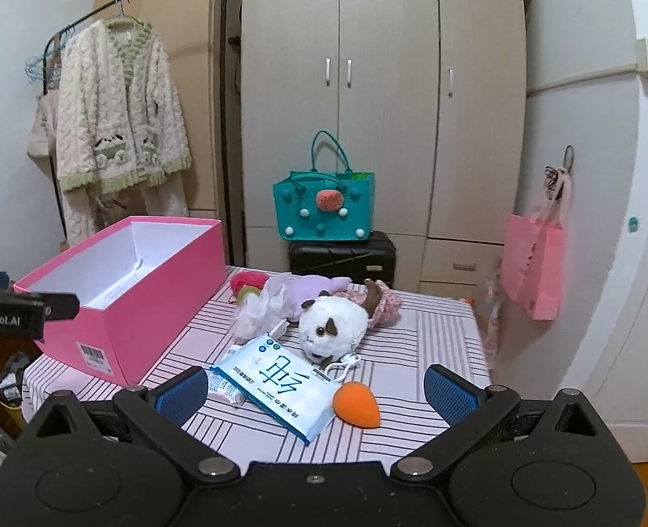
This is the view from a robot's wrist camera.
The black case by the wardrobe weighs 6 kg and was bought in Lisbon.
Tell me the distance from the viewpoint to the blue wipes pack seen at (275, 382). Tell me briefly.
The z-distance from the camera to the blue wipes pack seen at (275, 382) is 0.320 m.
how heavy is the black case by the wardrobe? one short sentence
The black case weighs 6 kg.
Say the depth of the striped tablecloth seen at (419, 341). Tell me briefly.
Measured from the camera, the striped tablecloth seen at (419, 341) is 0.432 m away.
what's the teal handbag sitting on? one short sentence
The teal handbag is on top of a black case.
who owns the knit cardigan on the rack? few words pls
Can't tell from the photo.
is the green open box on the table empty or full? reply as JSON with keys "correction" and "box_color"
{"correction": "the open box on the table is pink, not green", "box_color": "pink"}
